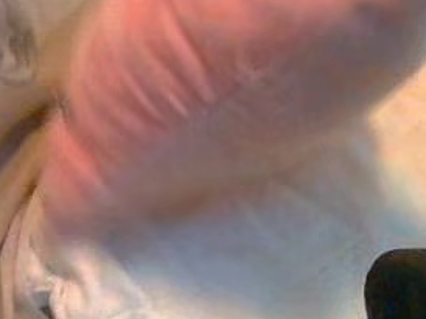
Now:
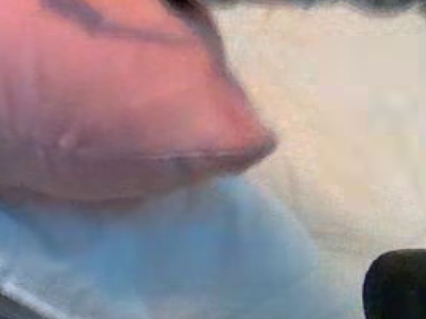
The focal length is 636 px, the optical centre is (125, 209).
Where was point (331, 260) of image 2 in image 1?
out of view
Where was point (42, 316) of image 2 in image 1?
out of view
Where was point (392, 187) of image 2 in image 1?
out of view
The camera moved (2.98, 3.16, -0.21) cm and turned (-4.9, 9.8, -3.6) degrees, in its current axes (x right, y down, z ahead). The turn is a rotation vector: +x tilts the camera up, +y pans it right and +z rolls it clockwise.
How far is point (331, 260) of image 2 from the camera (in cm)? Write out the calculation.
Match in image 1: out of view, so can't triangulate
Depth by eye ≈ 41.8 cm
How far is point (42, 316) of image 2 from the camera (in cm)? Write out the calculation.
Match in image 1: out of view, so can't triangulate
Depth by eye ≈ 40.1 cm
